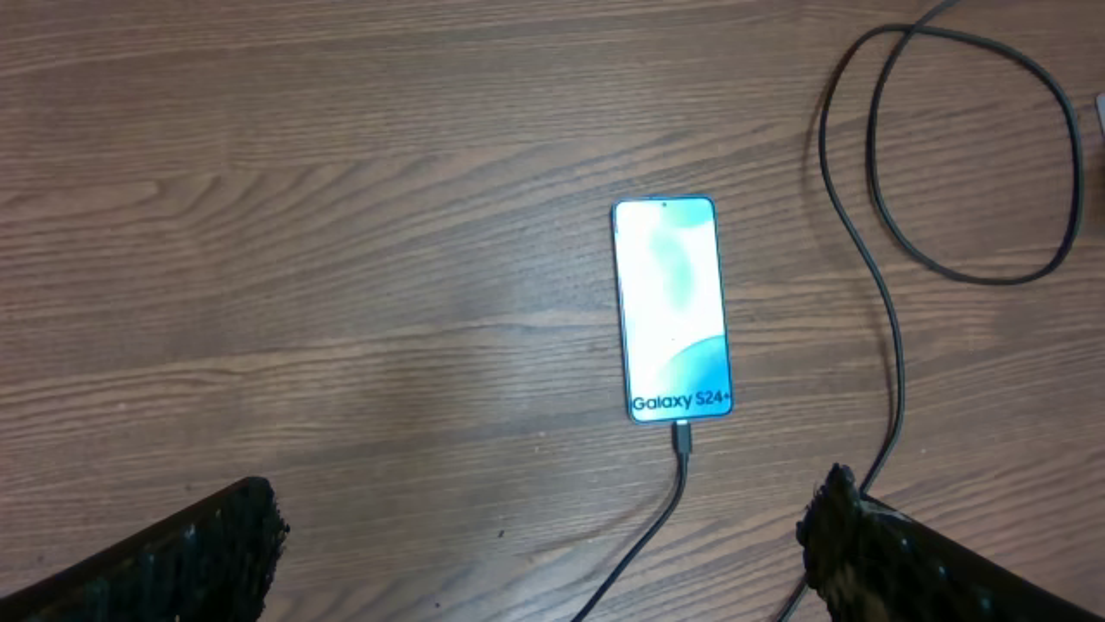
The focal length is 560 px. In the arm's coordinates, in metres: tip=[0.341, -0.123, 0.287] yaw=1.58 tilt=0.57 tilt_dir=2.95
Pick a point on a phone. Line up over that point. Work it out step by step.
Phone: pixel (665, 227)
Going straight down, the gripper lands at: (497, 405)
Gap right in the picture ≈ 0.117 m
Gap up in the picture ≈ 0.127 m
Picture right, in the arm's axes = (cos(yaw), sin(yaw)) = (cos(1.58), sin(1.58)) = (-0.009, 1.000)
Picture up, in the arm's axes = (-sin(yaw), cos(yaw)) = (-1.000, -0.009)
Move = gap right * picture right + gap up * picture up = 0.117 * (-0.009, 1.000) + 0.127 * (-1.000, -0.009) = (-0.128, 0.116) m
New position = tip + move = (0.341, -0.123) + (-0.128, 0.116) = (0.213, -0.007) m
Length of the move = sqrt((-0.128)^2 + 0.116^2) = 0.173 m
Lined up before moving (within 0.02 m)? 0.173 >= 0.02, so no
